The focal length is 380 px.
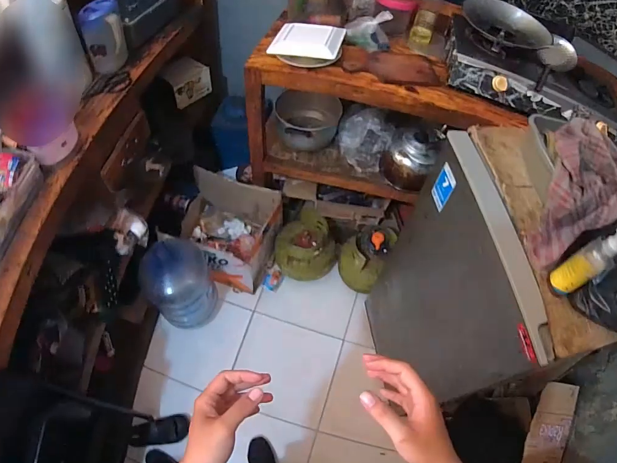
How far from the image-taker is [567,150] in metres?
0.57

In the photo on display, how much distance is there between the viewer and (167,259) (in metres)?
1.31

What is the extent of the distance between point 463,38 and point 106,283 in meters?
1.38

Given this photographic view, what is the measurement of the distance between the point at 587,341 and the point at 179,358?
1451mm

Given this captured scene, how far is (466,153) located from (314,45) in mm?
538

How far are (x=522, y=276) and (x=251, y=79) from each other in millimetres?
910

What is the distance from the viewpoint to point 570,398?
3.466 feet

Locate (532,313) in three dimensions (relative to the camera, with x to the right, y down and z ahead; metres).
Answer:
(0.371, 0.131, 0.538)

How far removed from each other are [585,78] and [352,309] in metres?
1.41

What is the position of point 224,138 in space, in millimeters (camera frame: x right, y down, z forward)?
(-428, -473, 1842)

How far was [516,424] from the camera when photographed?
1.15 meters

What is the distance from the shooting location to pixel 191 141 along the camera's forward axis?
1.62 meters

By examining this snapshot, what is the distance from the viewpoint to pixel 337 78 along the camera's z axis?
99.5 centimetres

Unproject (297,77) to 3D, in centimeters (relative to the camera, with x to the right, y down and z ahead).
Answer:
(-4.1, -44.6, 102.9)

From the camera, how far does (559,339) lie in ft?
1.68

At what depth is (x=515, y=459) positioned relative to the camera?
1185 mm

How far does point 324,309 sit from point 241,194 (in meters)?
0.64

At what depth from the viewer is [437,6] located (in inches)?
42.59
